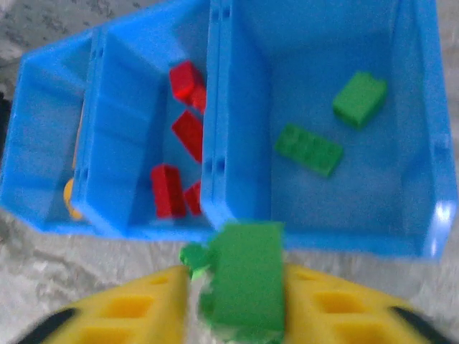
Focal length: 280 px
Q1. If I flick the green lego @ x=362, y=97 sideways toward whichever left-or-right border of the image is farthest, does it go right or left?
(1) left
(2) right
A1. (1) left

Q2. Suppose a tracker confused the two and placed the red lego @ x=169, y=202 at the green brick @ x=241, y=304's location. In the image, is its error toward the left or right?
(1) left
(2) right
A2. (2) right

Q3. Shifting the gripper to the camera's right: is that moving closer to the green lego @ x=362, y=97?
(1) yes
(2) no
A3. (1) yes

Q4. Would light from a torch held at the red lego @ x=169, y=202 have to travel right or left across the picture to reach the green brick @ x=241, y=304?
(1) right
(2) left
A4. (1) right

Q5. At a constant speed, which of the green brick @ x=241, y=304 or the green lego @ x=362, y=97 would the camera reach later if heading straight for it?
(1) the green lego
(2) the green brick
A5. (1) the green lego

